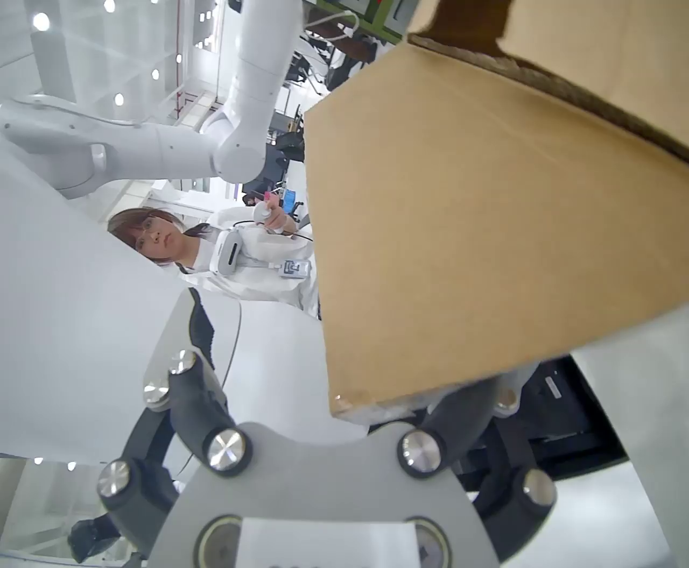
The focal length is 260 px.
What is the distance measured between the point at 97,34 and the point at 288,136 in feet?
12.048

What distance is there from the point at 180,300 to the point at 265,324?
218 millimetres

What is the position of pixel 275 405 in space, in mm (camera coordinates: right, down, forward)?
(-60, 135, 262)

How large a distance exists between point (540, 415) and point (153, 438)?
0.666 meters

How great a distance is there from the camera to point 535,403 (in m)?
0.495

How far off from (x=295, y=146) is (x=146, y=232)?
2.303 metres

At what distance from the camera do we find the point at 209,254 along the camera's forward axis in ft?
2.873

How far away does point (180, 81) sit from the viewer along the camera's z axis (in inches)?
203.21

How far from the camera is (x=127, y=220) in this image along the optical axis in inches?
27.91

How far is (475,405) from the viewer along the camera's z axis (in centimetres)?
6.5

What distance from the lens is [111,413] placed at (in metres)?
0.210

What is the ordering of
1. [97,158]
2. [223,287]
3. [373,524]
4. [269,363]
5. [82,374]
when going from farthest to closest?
[223,287] → [97,158] → [269,363] → [82,374] → [373,524]

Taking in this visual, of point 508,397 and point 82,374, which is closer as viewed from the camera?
point 508,397

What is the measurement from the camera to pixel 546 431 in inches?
18.17

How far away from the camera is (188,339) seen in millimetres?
89

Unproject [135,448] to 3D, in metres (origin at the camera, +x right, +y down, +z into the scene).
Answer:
(-0.056, 0.049, 0.068)

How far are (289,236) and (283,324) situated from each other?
650mm

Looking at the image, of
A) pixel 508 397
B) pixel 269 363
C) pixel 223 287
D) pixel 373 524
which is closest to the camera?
pixel 373 524

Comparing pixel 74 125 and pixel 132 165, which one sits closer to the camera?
pixel 74 125

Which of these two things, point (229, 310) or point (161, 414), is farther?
point (229, 310)

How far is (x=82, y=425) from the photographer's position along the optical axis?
7.85 inches

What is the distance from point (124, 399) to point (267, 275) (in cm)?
69.4

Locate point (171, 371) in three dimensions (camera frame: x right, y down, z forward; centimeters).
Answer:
(-5.0, 3.0, 7.8)
